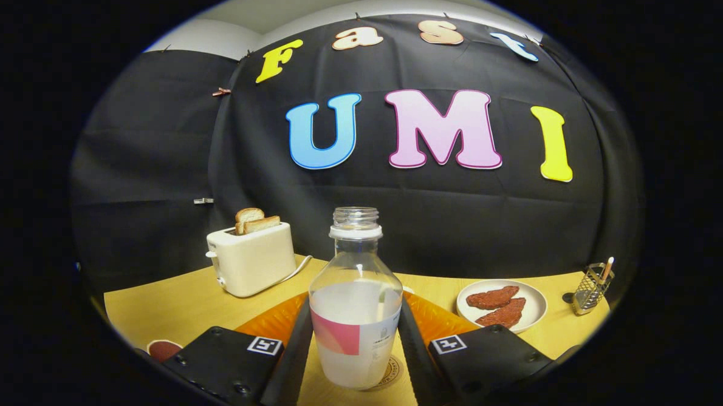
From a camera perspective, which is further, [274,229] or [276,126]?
[276,126]

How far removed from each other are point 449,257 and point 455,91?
1.841ft

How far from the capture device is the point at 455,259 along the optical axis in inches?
19.95

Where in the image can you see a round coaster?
[390,373]

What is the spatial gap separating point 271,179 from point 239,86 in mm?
788

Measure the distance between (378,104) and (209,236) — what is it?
616mm

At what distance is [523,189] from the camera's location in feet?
1.37

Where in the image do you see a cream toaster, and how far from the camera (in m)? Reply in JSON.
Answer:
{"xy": [251, 258], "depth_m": 0.373}

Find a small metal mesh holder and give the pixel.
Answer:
(593, 287)

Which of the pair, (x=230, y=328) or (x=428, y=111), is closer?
(x=230, y=328)

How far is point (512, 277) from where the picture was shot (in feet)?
1.43

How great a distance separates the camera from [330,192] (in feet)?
2.10

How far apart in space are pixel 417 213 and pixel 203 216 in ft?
3.33

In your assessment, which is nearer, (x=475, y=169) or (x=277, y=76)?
(x=475, y=169)

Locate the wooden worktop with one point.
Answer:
(165, 306)

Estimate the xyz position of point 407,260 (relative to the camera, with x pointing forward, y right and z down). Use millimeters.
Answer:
(562, 140, 197)

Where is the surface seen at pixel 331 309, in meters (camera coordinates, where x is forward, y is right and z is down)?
(0.098, -0.017, 0.070)

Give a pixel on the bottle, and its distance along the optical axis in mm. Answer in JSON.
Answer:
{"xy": [355, 300], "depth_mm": 98}

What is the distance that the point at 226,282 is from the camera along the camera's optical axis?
33.6cm

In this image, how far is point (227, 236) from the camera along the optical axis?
0.35m

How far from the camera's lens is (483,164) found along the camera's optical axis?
456 millimetres

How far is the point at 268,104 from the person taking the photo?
2.365 ft

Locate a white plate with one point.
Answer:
[533, 309]
